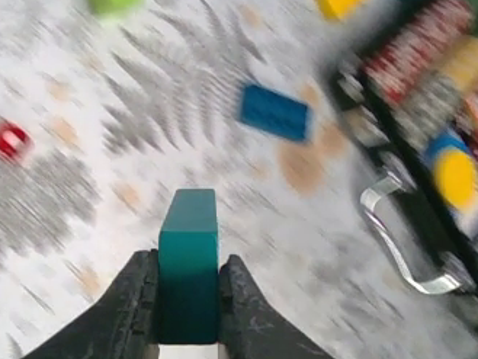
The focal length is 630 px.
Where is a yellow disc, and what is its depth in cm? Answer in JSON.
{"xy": [452, 167], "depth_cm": 53.0}
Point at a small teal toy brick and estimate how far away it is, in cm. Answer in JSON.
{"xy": [186, 319], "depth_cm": 13.5}
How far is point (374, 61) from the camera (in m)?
0.499
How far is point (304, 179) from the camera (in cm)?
49.6
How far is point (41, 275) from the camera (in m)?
0.380
